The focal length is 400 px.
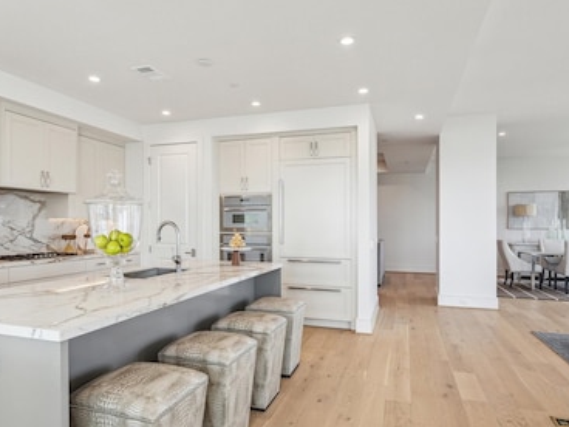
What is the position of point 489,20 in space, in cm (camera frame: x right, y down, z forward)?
(156, -147, 330)

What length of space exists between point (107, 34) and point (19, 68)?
1.20 metres

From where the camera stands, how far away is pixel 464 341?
4304 millimetres

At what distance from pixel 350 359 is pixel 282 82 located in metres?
2.67

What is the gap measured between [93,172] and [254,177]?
6.66 ft

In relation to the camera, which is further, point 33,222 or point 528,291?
point 528,291

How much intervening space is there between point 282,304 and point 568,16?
10.1ft

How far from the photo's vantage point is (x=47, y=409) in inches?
49.5

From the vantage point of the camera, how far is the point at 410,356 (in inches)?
148

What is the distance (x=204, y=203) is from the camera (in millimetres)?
5082

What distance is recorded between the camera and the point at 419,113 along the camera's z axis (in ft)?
16.5

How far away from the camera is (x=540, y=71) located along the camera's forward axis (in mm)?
4399

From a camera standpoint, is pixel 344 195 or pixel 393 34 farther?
pixel 344 195

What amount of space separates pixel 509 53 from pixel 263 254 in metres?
3.26

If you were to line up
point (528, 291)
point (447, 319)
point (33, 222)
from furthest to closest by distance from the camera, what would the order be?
point (528, 291) → point (447, 319) → point (33, 222)

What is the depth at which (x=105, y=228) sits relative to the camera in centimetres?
219

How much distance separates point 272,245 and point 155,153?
2049 millimetres

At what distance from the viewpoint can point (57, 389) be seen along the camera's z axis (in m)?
1.24

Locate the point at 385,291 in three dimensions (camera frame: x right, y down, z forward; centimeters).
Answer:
(189, 151, 764)

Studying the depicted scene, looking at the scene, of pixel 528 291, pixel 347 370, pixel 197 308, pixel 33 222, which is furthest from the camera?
pixel 528 291

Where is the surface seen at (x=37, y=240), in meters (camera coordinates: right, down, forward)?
(-2.87, 0.32, 4.47)

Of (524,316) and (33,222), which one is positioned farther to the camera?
(524,316)

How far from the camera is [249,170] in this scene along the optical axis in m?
5.09
